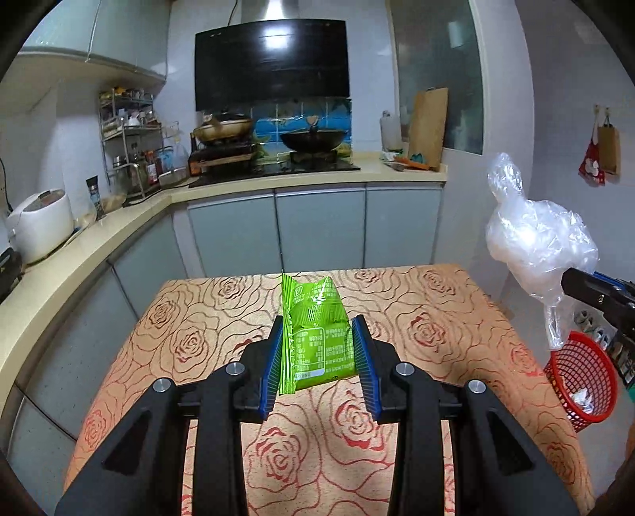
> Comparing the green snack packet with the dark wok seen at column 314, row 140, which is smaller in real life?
the green snack packet
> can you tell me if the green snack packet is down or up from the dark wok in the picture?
down
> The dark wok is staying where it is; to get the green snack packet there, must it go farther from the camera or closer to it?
farther
